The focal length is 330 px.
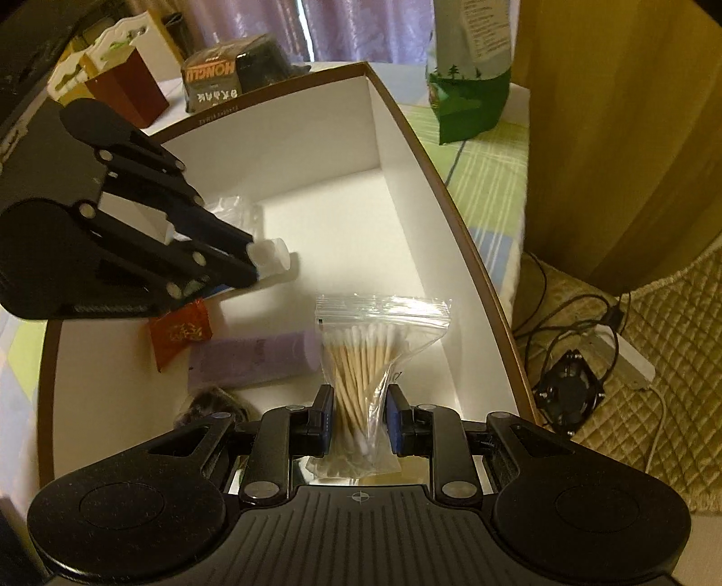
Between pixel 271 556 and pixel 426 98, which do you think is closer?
pixel 271 556

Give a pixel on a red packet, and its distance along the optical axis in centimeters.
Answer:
(180, 333), 23.9 centimeters

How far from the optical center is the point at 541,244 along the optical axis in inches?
26.60

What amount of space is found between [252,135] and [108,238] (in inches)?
7.02

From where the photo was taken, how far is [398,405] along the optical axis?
0.358 ft

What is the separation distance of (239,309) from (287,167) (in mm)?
134

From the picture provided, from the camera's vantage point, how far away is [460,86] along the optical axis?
0.833 feet

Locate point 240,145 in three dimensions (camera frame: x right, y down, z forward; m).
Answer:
(-0.101, -0.141, 0.248)

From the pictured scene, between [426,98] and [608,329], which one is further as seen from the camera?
[608,329]

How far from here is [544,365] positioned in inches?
19.64

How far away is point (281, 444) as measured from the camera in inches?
2.90

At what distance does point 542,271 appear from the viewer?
0.576 metres

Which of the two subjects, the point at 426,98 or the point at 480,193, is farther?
the point at 426,98

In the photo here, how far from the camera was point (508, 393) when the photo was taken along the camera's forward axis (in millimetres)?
115

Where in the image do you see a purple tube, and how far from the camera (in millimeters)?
(256, 360), 220 millimeters

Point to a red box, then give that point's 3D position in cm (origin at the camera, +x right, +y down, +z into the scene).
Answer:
(131, 90), at (-38.4, -37.3, 37.7)

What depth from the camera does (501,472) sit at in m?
0.069

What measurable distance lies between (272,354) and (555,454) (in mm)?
184

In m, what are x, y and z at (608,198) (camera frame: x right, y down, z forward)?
(0.458, -0.210, 0.471)

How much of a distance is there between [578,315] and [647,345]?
0.172m

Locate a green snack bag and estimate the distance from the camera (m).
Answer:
(469, 67), 0.233 m

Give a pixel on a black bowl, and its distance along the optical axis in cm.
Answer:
[225,72], 34.2 cm
